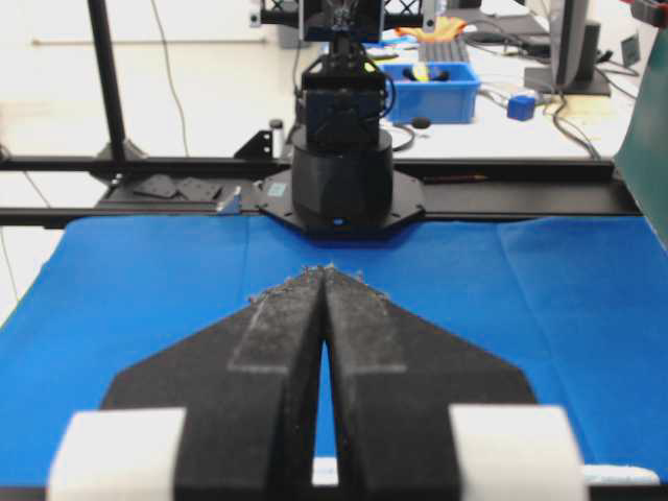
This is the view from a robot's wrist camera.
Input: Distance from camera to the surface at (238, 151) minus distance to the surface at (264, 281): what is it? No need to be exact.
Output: ~25 cm
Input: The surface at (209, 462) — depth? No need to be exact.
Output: ~8 cm
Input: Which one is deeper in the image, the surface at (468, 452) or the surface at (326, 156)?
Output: The surface at (326, 156)
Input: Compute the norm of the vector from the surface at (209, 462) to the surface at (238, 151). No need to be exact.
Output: ~90 cm
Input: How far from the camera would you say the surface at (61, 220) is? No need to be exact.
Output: ~84 cm
